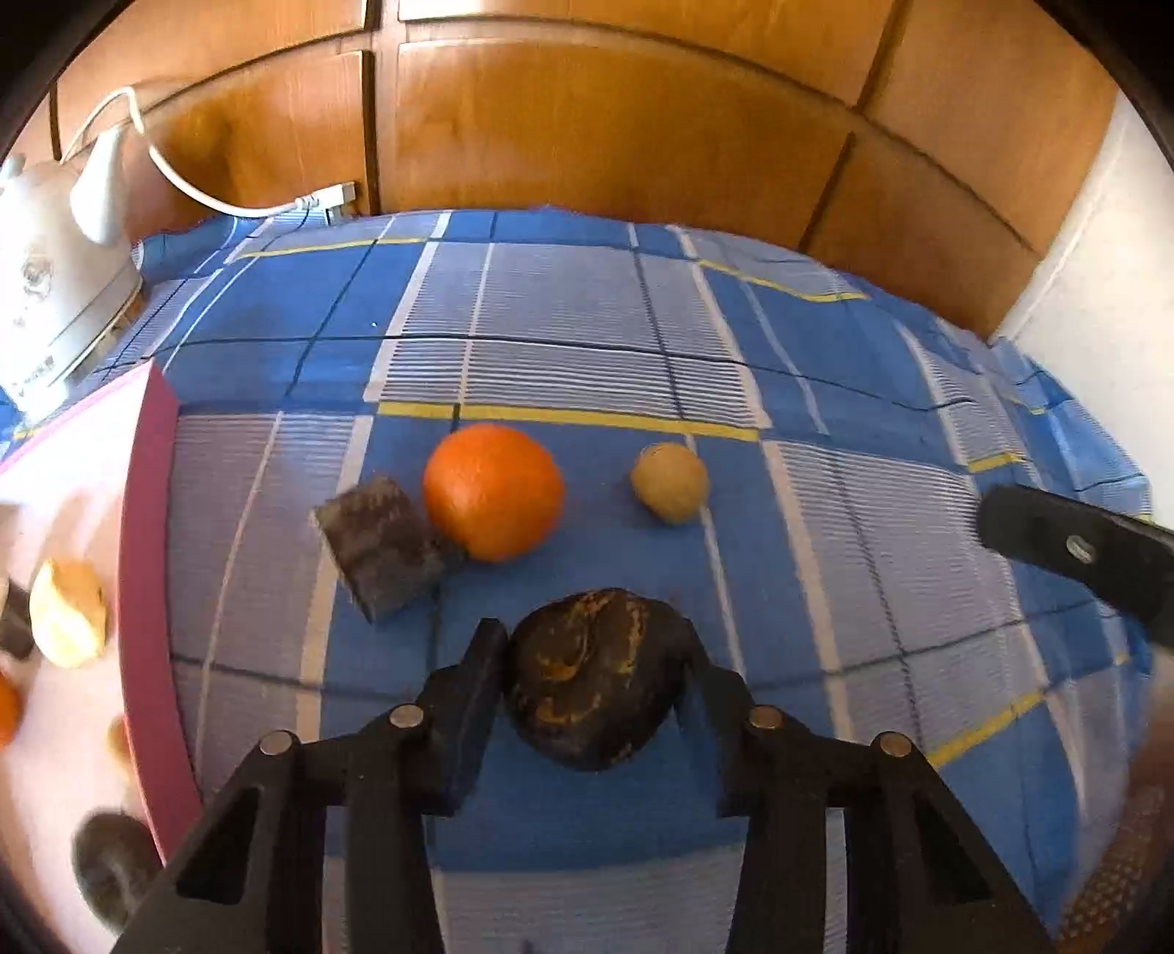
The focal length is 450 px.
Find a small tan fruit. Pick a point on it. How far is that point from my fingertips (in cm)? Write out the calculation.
Where the fingertips would meet: pixel (583, 629), depth ≈ 13.1 cm
Small tan fruit: pixel (670, 483), depth ≈ 15.1 cm
Forward = object depth − fingertip depth = 15.1 − 13.1 = 2.0 cm
Right of the fingertips ≈ 2.9 cm
Down from the fingertips ≈ -4.5 cm
Distance = √(forward² + right² + down²) = √(2.0² + 2.9² + (-4.5)²) = 5.7 cm
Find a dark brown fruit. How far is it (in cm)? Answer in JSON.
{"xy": [595, 679], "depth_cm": 9.3}
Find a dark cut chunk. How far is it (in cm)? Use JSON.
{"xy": [382, 544], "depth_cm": 10.7}
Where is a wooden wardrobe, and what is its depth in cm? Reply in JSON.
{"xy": [624, 125], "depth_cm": 25.1}
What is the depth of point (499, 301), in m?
0.217
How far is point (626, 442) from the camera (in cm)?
17.9
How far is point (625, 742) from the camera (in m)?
0.090
